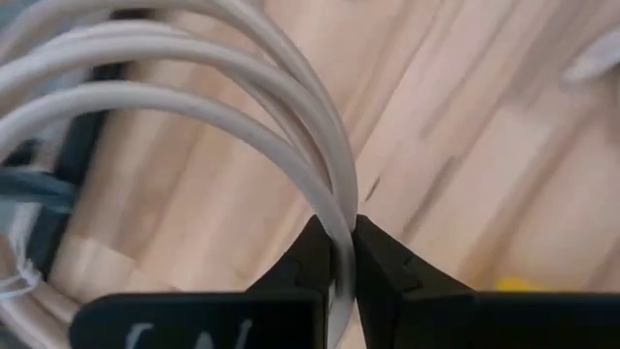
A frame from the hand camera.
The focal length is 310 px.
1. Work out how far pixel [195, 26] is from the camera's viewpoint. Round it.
0.23 metres.
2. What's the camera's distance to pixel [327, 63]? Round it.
0.23 metres.
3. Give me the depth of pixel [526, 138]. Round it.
0.23 metres.
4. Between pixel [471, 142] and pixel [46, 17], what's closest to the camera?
Pixel [46, 17].
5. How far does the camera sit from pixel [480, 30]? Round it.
0.22 metres.
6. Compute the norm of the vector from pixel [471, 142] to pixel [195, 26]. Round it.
0.22 metres.
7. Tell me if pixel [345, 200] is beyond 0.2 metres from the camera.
Nope.
